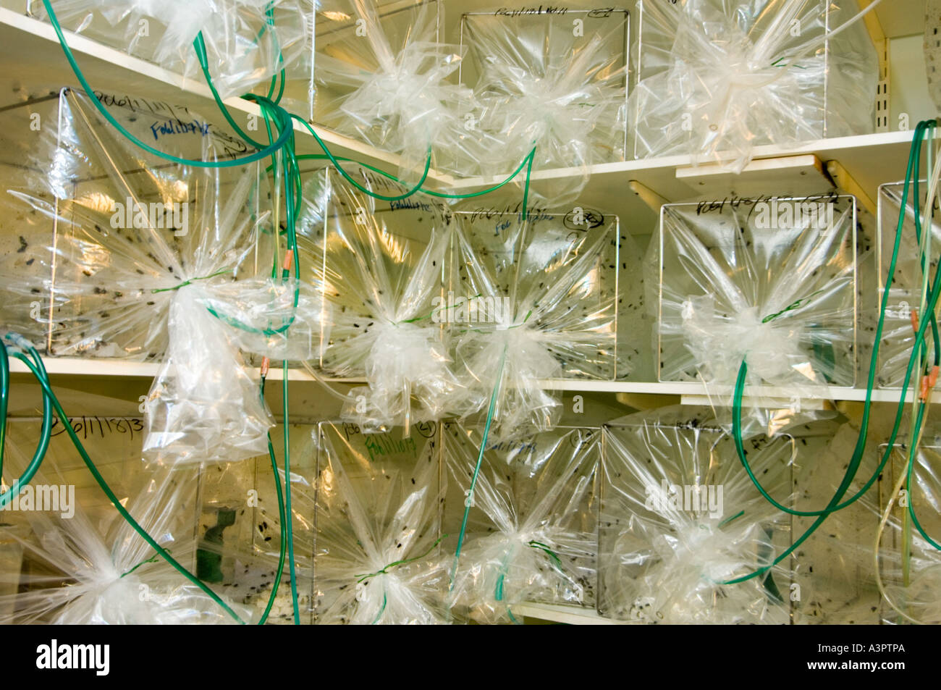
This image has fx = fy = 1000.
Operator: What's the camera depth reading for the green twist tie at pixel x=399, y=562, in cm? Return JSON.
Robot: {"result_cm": 134}
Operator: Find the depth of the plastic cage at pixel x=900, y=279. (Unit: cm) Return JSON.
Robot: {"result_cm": 120}
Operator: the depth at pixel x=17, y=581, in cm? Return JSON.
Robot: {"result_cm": 107}
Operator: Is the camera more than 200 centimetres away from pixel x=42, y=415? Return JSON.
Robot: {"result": false}
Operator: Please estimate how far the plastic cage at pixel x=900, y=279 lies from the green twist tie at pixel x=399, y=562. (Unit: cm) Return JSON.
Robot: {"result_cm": 73}
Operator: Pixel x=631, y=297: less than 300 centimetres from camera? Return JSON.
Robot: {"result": true}
